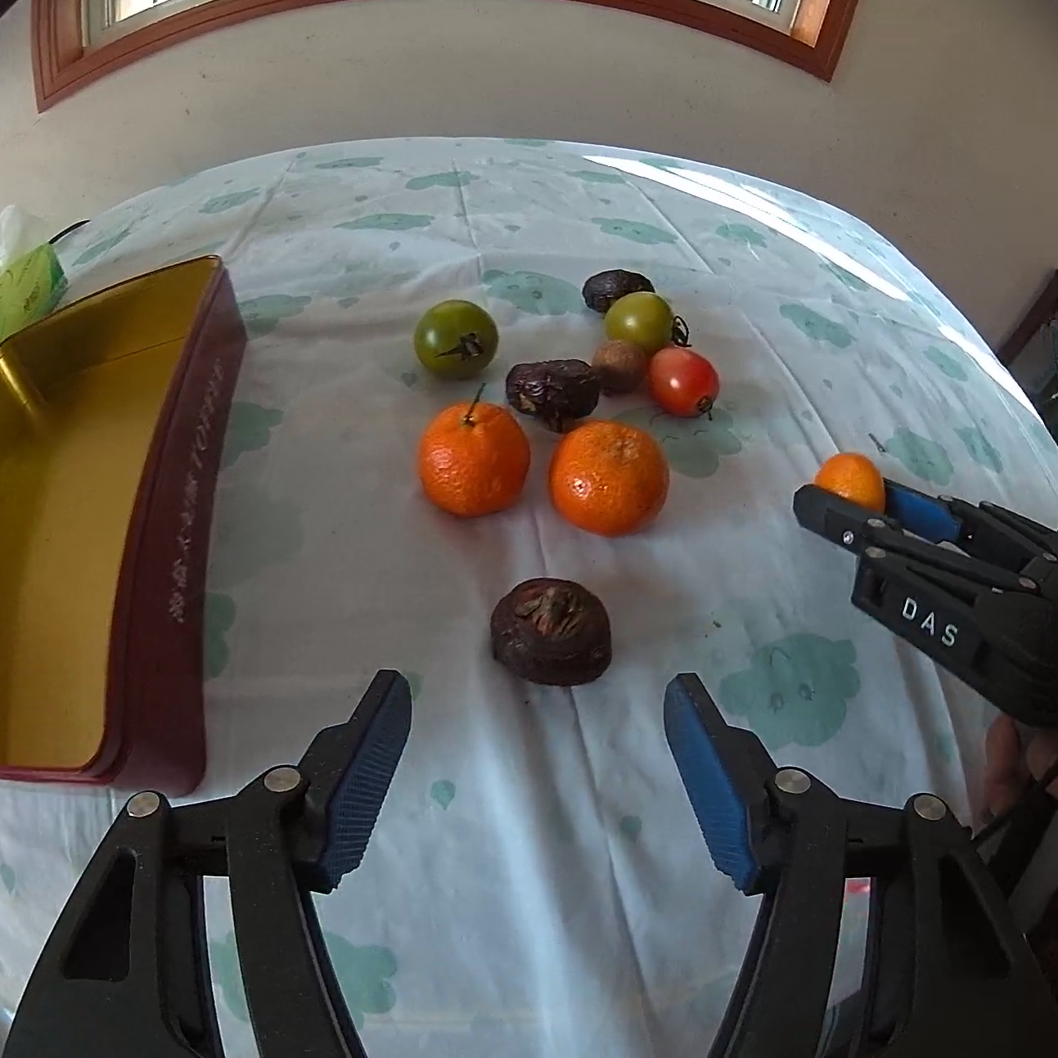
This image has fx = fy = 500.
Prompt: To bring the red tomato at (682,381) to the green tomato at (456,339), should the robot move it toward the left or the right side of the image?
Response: left

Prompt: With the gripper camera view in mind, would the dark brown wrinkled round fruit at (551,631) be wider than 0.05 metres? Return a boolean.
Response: false

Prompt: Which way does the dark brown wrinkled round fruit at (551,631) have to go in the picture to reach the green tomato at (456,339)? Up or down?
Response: up

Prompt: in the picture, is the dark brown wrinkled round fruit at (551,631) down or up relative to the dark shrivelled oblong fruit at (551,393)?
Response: down

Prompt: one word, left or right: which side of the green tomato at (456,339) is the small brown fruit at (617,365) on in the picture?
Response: right

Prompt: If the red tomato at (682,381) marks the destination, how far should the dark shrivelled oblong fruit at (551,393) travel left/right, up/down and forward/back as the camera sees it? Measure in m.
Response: right 0.057 metres, up 0.013 metres, forward 0.018 metres

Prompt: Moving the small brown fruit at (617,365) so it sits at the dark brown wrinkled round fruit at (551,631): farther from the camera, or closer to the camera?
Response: closer

